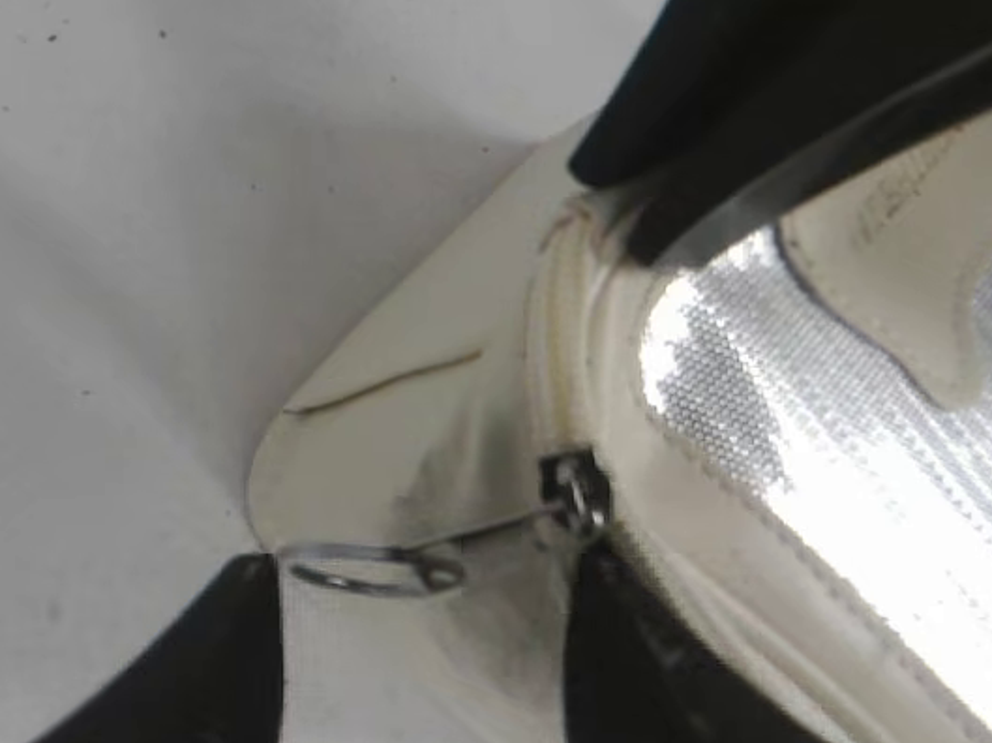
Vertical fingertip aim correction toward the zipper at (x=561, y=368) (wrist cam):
up
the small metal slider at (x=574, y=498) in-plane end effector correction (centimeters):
right by 1.9 / up by 2.0
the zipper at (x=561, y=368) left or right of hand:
right
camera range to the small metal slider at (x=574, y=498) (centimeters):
11.6
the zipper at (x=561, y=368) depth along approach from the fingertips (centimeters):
1.2
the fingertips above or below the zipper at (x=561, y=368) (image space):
below
